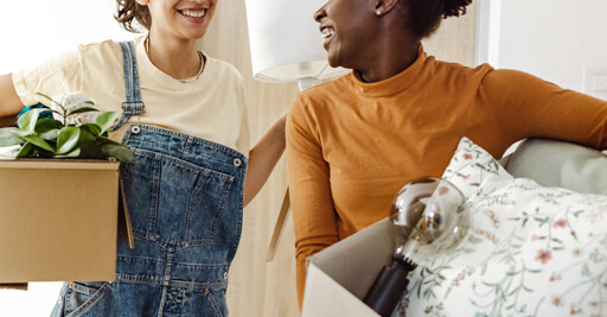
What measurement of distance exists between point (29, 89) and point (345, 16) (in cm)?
59

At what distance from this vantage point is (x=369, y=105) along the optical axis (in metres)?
1.02

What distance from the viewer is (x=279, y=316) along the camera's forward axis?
2.19 metres

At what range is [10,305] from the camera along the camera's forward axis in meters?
1.89

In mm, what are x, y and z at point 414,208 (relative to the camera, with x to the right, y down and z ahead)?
(112, 50, 682)

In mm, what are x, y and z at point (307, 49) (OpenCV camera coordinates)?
(8, -216, 1299)

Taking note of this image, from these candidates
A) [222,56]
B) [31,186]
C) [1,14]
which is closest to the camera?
[31,186]

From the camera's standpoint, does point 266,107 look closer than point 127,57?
No

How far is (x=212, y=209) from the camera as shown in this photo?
1285mm

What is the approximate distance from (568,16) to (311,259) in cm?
150

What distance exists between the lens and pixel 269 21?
1.32 m

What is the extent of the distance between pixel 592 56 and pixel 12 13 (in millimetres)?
1658

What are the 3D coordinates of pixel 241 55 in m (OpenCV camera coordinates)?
(-0.21, -0.35, 2.19)

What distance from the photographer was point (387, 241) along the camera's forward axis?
722mm

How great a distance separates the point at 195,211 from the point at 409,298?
25.1 inches

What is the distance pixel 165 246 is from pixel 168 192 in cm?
10

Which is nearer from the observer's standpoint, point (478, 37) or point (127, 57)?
point (127, 57)

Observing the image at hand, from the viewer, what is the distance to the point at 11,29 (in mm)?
1892

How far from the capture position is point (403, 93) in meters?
1.01

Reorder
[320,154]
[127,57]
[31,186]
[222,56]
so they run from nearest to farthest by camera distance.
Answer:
[31,186], [320,154], [127,57], [222,56]

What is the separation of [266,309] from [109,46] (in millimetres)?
1205

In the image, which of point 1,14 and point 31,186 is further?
point 1,14

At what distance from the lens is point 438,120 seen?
981 mm
